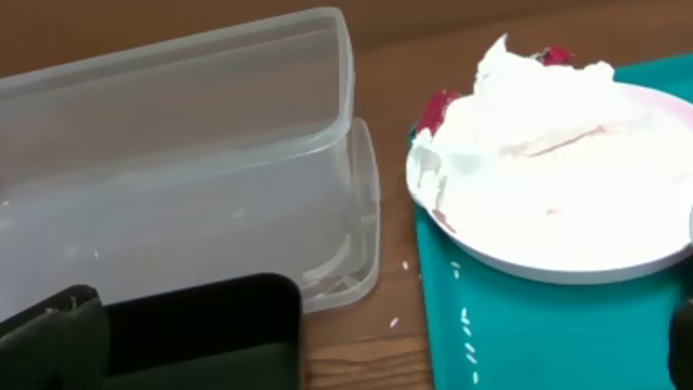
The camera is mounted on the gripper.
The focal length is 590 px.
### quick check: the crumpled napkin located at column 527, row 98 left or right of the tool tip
right

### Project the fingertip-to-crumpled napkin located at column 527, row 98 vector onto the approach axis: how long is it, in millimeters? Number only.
276

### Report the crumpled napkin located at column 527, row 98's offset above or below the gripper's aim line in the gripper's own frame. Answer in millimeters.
down 89

